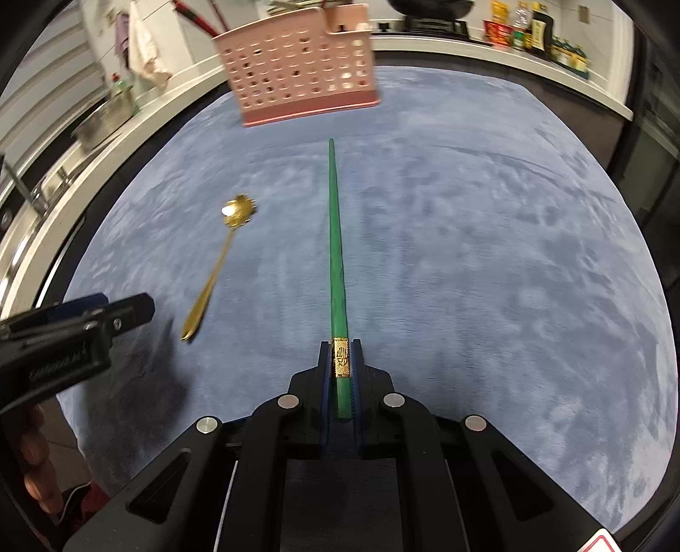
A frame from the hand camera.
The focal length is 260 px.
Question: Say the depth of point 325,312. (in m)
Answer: 0.14 m

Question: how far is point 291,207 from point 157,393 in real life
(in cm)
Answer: 16 cm

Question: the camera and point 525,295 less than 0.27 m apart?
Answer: yes

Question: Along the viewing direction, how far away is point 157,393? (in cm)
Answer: 13 cm

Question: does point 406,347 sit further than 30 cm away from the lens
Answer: no

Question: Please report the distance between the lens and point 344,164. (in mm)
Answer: 207 mm

